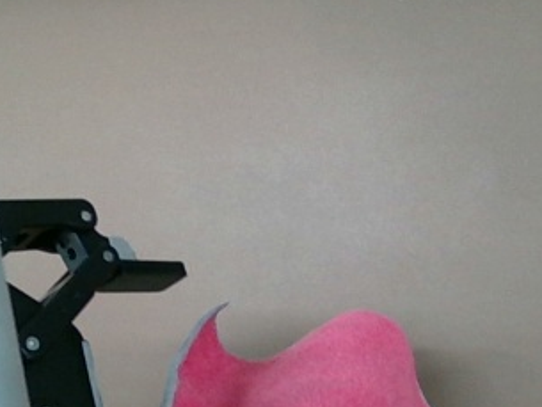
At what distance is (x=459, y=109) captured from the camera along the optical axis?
1.671 ft

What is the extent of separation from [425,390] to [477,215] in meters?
0.13

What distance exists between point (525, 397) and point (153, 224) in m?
0.30

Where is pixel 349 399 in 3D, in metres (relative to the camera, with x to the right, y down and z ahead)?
(0.025, 0.063, 0.222)

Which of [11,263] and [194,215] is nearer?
[194,215]

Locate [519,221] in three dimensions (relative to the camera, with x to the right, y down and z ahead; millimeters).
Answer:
(171, 13, 488)

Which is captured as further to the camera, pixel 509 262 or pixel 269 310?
pixel 269 310

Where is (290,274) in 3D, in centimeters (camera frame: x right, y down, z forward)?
(1.4, 5.5, 52.5)

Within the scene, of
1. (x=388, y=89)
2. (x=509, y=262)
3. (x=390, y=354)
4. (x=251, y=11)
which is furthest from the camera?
(x=251, y=11)

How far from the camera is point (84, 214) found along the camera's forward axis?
25.6cm

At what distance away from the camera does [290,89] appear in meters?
0.55

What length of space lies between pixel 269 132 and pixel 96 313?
0.679ft

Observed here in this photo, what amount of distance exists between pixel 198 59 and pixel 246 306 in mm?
205

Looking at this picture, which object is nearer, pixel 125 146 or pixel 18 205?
pixel 18 205

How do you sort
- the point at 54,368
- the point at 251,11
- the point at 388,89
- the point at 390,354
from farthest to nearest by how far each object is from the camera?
1. the point at 251,11
2. the point at 388,89
3. the point at 390,354
4. the point at 54,368

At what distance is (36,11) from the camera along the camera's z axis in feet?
2.02

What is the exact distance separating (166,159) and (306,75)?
0.13 meters

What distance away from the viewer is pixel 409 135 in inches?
20.31

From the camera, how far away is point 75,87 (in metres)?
0.60

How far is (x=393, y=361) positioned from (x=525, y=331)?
24.9 centimetres

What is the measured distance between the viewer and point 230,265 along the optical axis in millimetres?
538

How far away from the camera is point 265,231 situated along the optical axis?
53.4 centimetres

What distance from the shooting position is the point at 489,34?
1.676 feet
